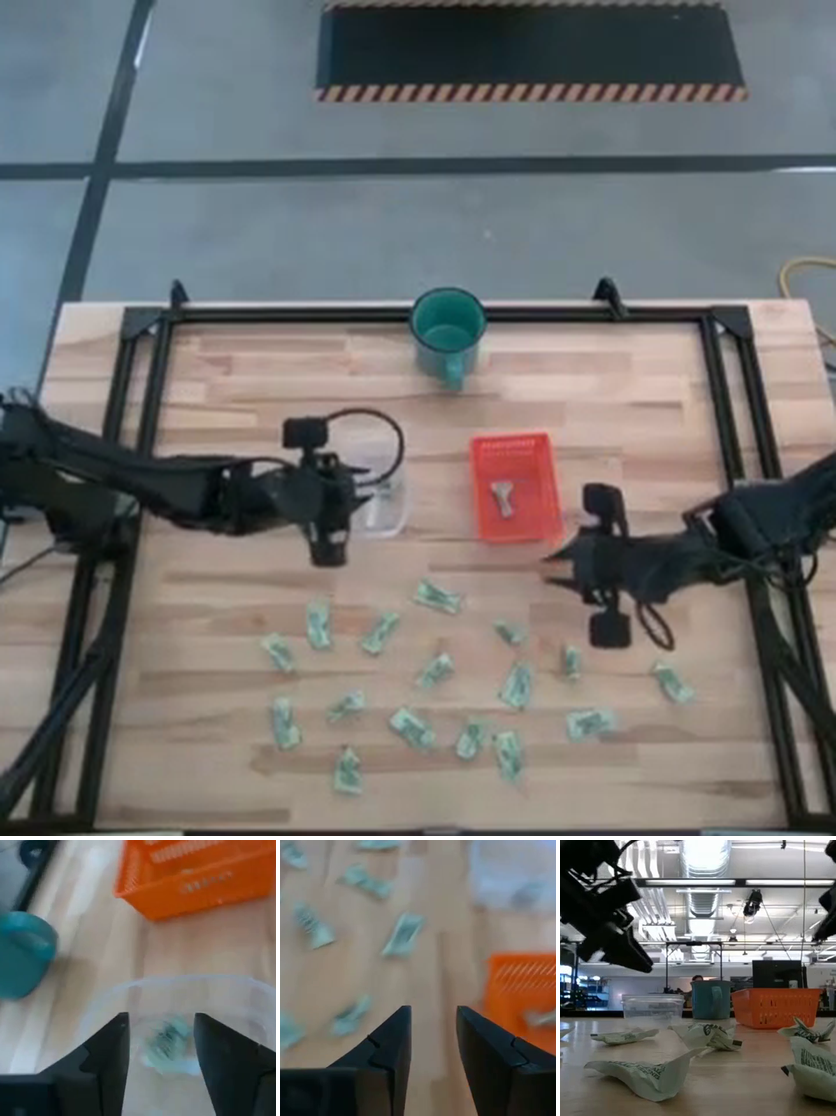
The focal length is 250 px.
quick check: the orange tray at (x=555, y=994) left or right of the tool tip

From what I can see, right.

Compute the distance along the gripper's forward axis from the finger tips to the orange tray at (x=555, y=994).

About 13.7 centimetres, forward only.

